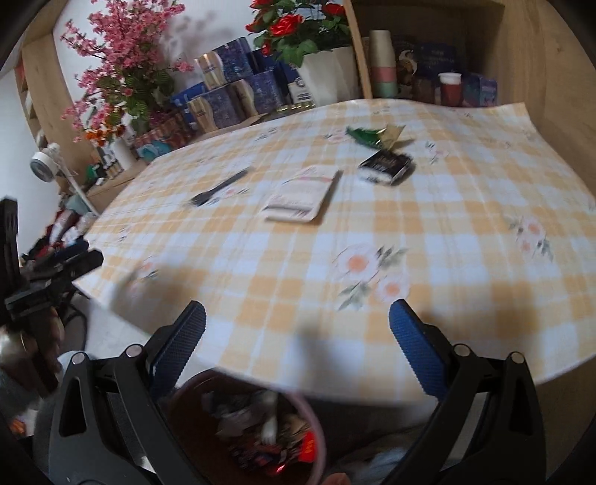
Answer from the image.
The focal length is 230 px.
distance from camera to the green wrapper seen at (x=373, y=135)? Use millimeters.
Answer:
303 mm
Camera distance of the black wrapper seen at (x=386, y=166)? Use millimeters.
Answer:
250 mm
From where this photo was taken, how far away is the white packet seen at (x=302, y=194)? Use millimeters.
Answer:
254 mm
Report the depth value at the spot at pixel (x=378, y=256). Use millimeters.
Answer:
188 mm
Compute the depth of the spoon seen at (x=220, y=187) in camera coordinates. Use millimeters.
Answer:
352 mm
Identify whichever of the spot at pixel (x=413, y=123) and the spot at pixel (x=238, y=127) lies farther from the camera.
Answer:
the spot at pixel (x=238, y=127)
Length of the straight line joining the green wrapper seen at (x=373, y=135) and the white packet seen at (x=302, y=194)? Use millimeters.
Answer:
156 mm
